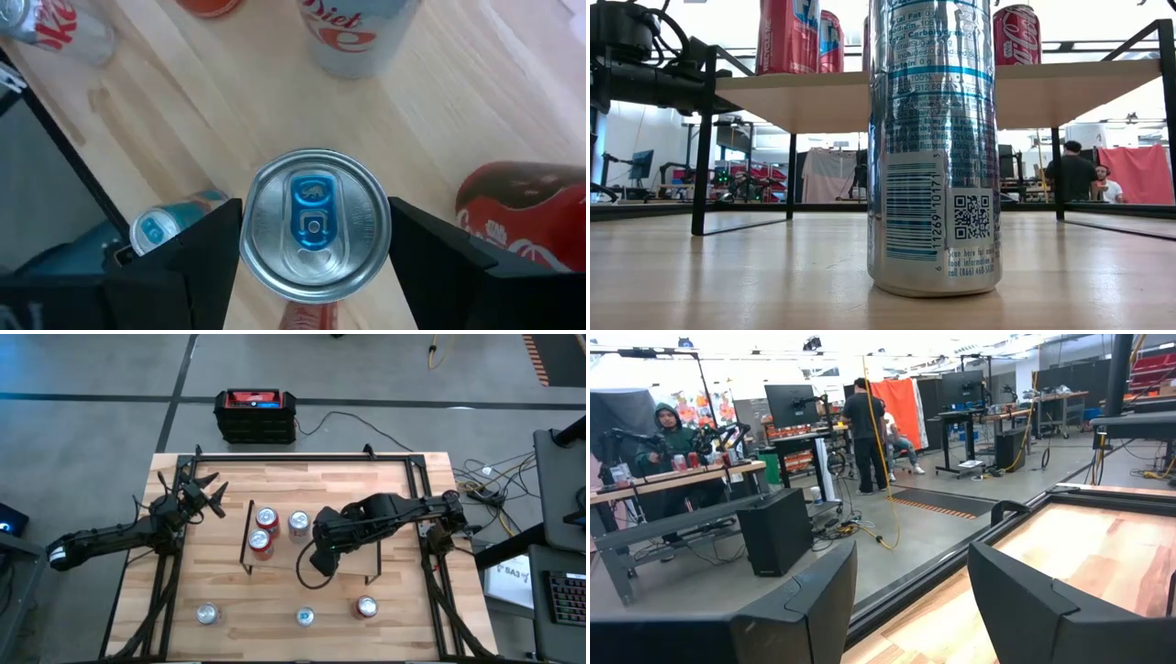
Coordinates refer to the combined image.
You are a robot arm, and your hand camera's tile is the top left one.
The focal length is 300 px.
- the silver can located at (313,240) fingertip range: 12 mm
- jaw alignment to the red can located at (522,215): 95 mm right and 15 mm down
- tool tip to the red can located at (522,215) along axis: 24 mm
